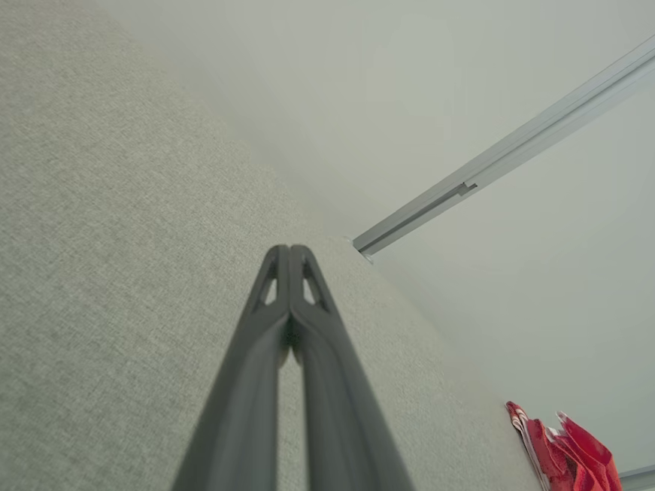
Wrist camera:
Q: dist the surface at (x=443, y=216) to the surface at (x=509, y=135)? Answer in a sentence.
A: Going straight from the surface at (x=443, y=216) to the surface at (x=509, y=135) covers 7.7 inches.
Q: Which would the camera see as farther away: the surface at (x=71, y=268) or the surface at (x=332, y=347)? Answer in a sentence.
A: Ranking the surface at (x=71, y=268) and the surface at (x=332, y=347) by depth, the farther comes out as the surface at (x=71, y=268).
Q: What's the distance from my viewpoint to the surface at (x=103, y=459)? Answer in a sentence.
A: From the lens, the surface at (x=103, y=459) is about 6.0 inches away.
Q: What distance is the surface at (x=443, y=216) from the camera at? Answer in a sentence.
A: Measured from the camera, the surface at (x=443, y=216) is 30.8 inches away.
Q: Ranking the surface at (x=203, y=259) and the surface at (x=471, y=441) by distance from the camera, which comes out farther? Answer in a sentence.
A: Between the surface at (x=203, y=259) and the surface at (x=471, y=441), the greater distance from the camera belongs to the surface at (x=471, y=441).
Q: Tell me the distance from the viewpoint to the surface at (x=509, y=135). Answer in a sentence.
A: From the look of it, the surface at (x=509, y=135) is 26.4 inches from the camera.
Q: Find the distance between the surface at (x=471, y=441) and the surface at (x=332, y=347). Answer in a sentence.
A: A string stretched from the surface at (x=471, y=441) to the surface at (x=332, y=347) would measure 16.4 inches.
